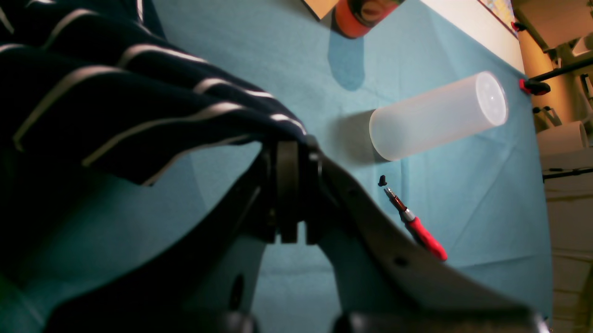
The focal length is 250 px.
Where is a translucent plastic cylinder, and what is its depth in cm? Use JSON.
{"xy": [436, 115], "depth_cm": 28.5}
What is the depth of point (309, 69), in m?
0.324
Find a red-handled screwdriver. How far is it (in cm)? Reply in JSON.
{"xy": [419, 228], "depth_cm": 37.0}
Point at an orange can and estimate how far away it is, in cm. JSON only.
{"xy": [362, 14], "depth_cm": 32.7}
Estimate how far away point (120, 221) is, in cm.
19.7
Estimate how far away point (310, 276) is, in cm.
27.5
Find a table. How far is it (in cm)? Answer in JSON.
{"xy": [463, 195], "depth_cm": 47.1}
